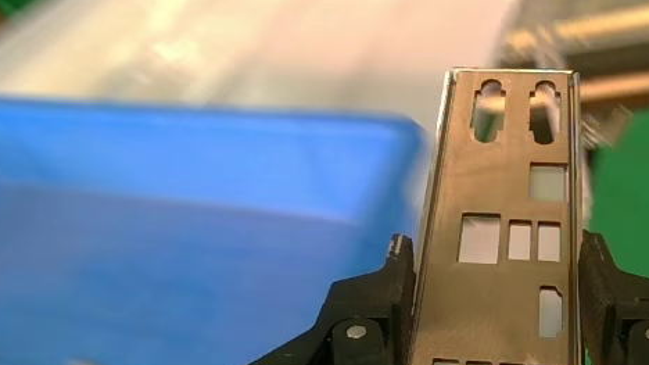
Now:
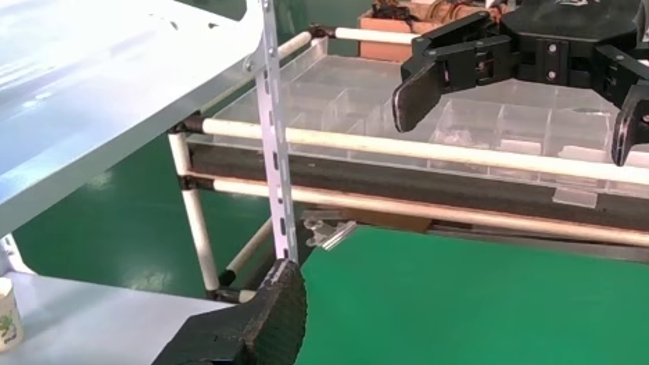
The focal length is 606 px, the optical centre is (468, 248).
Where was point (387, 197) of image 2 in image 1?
[640, 75]
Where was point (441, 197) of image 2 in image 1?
out of view
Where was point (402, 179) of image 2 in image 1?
out of view
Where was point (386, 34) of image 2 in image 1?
out of view
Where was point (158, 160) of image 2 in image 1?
hidden
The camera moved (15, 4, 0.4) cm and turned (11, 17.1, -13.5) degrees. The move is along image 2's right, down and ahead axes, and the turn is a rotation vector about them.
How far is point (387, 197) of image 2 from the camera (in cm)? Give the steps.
Match in image 1: (640, 75)
Lens distortion: small
Without the rotation = (640, 75) rotated by (-11, -17.1, 13.5) degrees = (473, 221)
Parallax in x = 473 - 387 = 86 px
Pixels from centre = 473 - 468 = 5 px
Depth = (focal length * move right - pixels from centre * move ahead) / parallax = (606 * 15 - 5 * 0.4) / 86 = (9090 - 2) / 86 = 9088 / 86 = 105.7 cm
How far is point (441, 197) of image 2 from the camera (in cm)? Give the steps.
Match in image 1: out of view, so can't triangulate
Estimated depth: about 102.5 cm
